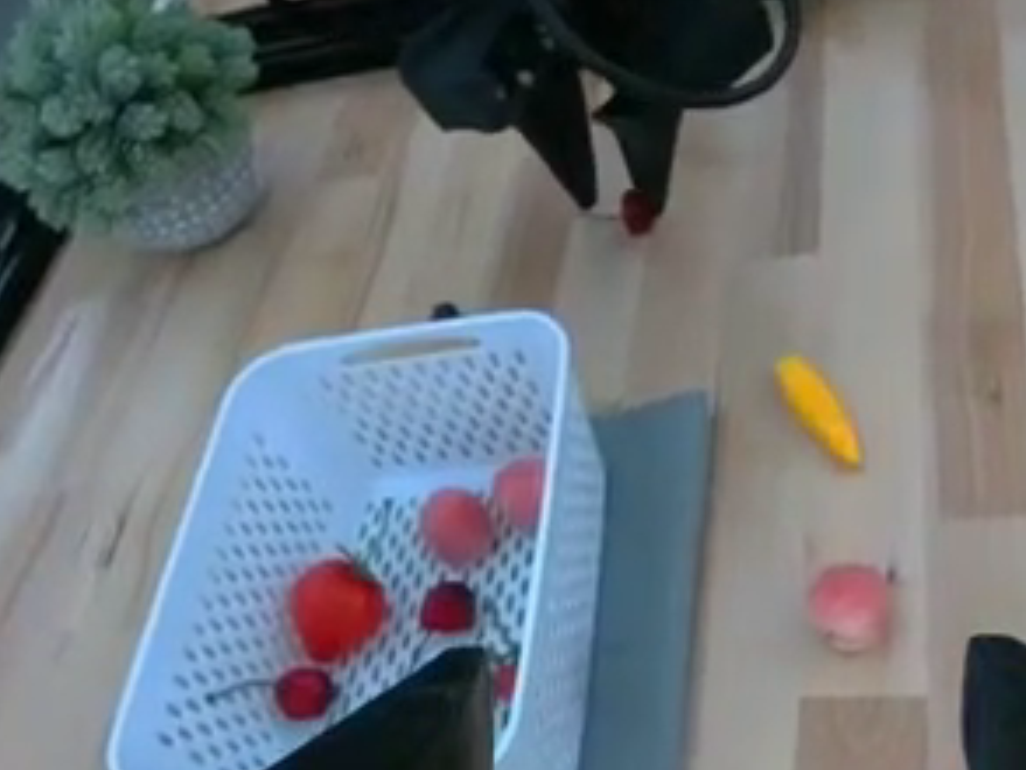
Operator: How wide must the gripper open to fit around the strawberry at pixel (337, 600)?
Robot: 39 mm
